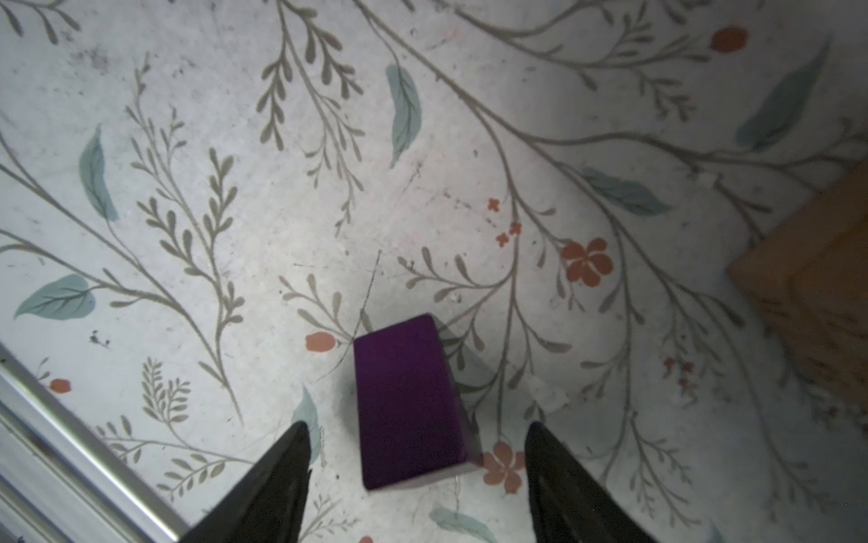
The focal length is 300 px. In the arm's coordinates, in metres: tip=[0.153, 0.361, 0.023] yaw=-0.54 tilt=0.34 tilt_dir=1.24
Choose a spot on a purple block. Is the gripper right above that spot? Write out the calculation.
Purple block: at (411, 412)
Spot straight below the gripper: (415, 438)
Error right in the picture ≈ -0.001 m
Error up in the picture ≈ 0.013 m
Picture right, in the arm's axes = (cos(yaw), sin(yaw)) = (cos(-0.54), sin(-0.54)) = (0.858, -0.514)
Picture up, in the arm's axes = (-sin(yaw), cos(yaw)) = (0.514, 0.858)
Move = error right × picture right + error up × picture up = -0.001 × (0.858, -0.514) + 0.013 × (0.514, 0.858) = (0.006, 0.012) m
Target = tip + move = (0.153, 0.361) + (0.006, 0.012) = (0.159, 0.373) m
Distance to move = √(0.006² + 0.012²) = 0.013 m
Lined up (within 0.02 m)? 0.013 < 0.02, so yes
